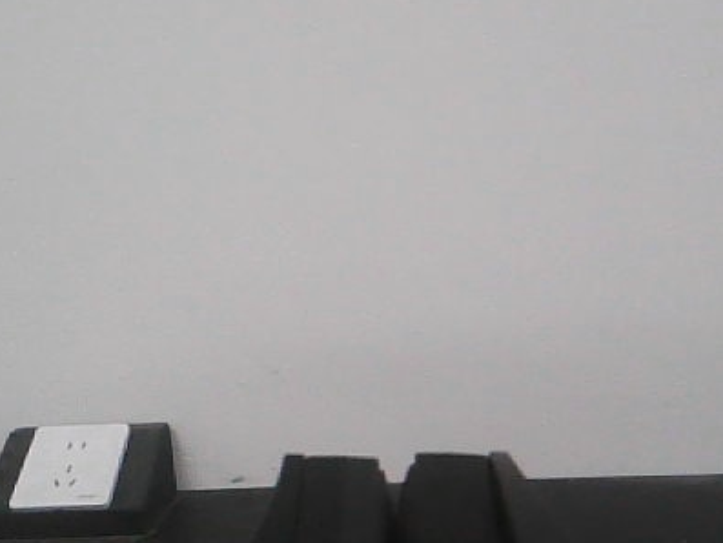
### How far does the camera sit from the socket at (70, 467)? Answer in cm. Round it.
The depth is 81 centimetres.

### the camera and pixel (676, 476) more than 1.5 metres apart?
no

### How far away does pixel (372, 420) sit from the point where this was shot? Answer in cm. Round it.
It's roughly 84 centimetres from the lens.

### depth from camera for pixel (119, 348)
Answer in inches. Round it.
About 33 inches.

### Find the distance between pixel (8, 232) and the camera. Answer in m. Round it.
0.83 metres.

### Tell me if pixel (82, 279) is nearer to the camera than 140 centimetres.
yes

